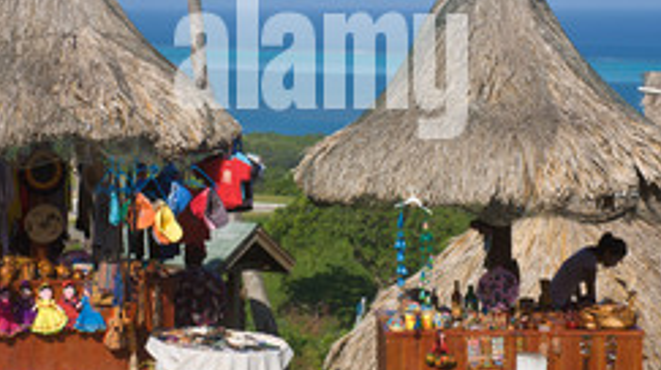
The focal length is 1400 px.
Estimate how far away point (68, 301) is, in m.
10.953
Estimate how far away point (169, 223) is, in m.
10.719
